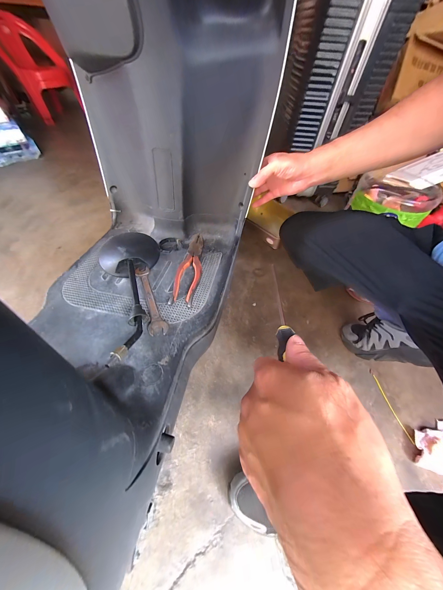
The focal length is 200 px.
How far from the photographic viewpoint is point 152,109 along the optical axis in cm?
33.3

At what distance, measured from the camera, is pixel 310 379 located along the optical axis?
12.4 cm

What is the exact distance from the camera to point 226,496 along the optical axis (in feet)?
1.347

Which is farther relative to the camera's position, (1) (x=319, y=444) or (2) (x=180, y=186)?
(2) (x=180, y=186)

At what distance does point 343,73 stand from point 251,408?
3.775 feet

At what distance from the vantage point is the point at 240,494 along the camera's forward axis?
0.379 meters

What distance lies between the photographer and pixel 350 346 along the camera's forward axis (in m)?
0.613

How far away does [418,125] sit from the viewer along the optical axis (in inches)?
11.59

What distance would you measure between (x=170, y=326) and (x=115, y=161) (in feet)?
1.324

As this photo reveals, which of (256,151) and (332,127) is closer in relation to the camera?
(256,151)

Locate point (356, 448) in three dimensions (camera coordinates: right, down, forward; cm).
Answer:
(6.3, 7.2, 9.3)

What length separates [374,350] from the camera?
22.30 inches

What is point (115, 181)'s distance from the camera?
1.552 feet

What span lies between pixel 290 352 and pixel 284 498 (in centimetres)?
9.2

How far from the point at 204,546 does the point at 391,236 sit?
2.288 feet

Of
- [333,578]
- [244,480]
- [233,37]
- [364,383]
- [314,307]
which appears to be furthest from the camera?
[314,307]

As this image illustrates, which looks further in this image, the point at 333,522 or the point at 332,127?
the point at 332,127

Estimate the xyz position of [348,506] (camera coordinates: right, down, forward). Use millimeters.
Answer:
(49, 82, 77)

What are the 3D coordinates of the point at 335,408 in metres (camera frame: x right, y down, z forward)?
(0.061, 0.061, 0.107)

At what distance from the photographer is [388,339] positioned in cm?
52.6

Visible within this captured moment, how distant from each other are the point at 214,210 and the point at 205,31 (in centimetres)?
25.2

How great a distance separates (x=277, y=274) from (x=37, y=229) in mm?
1076

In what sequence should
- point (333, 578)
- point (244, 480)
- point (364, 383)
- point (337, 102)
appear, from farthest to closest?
1. point (337, 102)
2. point (364, 383)
3. point (244, 480)
4. point (333, 578)
